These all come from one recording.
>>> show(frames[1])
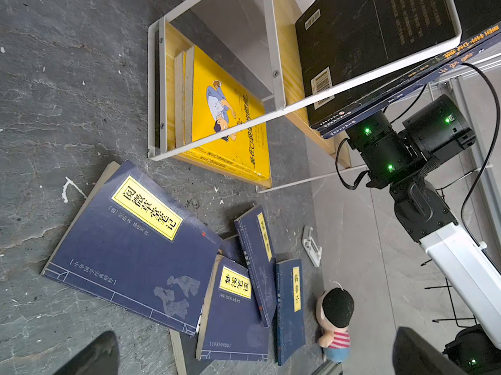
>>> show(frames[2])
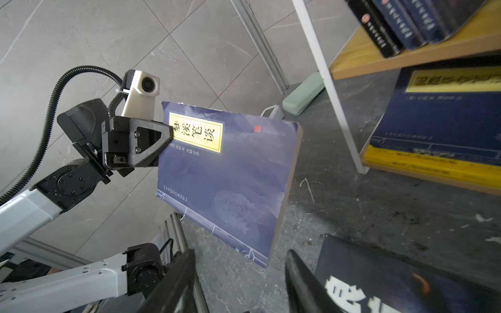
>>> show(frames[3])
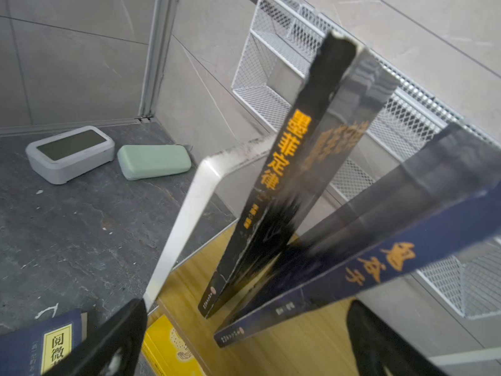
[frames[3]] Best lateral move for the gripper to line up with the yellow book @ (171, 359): left.
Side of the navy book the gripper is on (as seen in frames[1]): right
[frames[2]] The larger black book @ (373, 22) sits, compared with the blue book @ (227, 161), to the right in the photo.
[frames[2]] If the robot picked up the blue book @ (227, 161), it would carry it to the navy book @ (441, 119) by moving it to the right in the frame.
